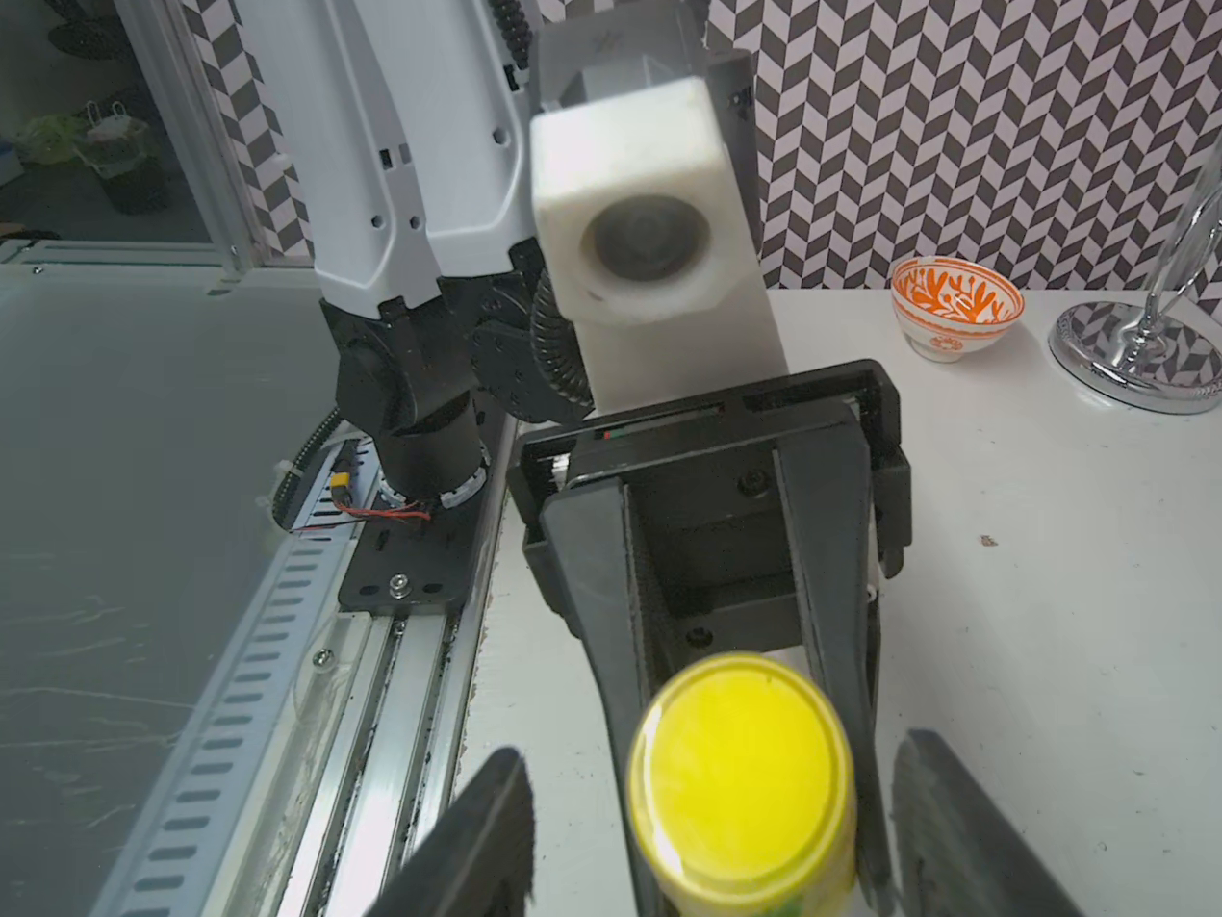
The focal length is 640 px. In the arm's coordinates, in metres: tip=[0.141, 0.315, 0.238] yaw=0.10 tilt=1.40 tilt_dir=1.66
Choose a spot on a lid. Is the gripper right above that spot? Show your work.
Lid: at (740, 770)
Going straight down, the gripper lands at: (682, 772)
Offset right in the image ≈ 0.008 m
Offset up in the image ≈ -0.001 m
Image right, in the arm's axes = (cos(yaw), sin(yaw)) = (cos(0.10), sin(0.10)) = (0.995, 0.100)
Image up, in the arm's axes = (-sin(yaw), cos(yaw)) = (-0.100, 0.995)
Move = offset right × image right + offset up × image up = 0.008 × (0.995, 0.100) + (-0.001) × (-0.100, 0.995) = (0.008, 0.000) m
New position = tip + move = (0.141, 0.315) + (0.008, 0.000) = (0.149, 0.315) m
Length of the move = √(0.008² + 0.000²) = 0.008 m
Lined up (within 0.02 m)? 0.008 < 0.02, so yes
